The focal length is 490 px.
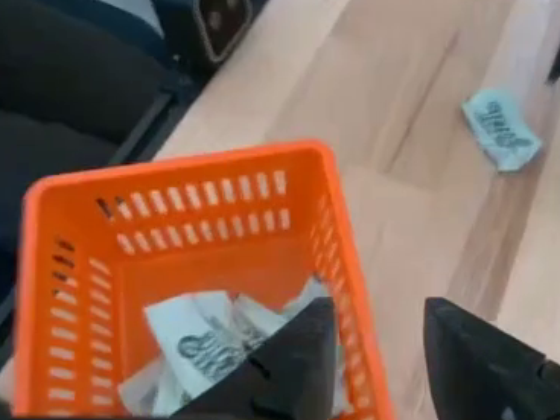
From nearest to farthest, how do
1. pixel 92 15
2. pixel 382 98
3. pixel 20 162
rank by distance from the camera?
pixel 382 98 < pixel 20 162 < pixel 92 15

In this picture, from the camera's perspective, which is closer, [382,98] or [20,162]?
[382,98]

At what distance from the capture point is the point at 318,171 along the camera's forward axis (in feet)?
0.63

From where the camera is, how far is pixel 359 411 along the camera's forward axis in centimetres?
16.0

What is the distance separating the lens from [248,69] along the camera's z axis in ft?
0.92

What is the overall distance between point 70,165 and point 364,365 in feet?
1.35

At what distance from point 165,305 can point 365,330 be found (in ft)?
0.25

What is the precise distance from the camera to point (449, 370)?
8.4cm

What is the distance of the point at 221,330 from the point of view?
183 mm

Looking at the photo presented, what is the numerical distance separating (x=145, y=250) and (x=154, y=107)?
87mm

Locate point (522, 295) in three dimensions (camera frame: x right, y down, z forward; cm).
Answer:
(11.0, 3.9, 21.1)

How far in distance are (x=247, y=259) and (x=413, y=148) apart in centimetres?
10.2

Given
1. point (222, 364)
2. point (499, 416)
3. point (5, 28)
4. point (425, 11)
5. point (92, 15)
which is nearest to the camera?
point (499, 416)

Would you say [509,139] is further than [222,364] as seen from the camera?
Yes

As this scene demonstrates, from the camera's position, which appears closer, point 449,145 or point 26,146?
point 449,145

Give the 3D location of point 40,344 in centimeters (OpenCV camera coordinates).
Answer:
(-7.7, 4.4, 16.6)

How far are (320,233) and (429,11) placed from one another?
0.575ft

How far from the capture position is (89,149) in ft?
1.64

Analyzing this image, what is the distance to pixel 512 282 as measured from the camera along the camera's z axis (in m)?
0.21

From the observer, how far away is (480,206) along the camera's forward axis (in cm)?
23.3

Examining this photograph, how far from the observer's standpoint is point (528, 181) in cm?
23.8

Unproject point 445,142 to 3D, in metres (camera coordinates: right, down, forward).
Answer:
(0.086, -0.035, 0.252)

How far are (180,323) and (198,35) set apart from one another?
14.6 cm
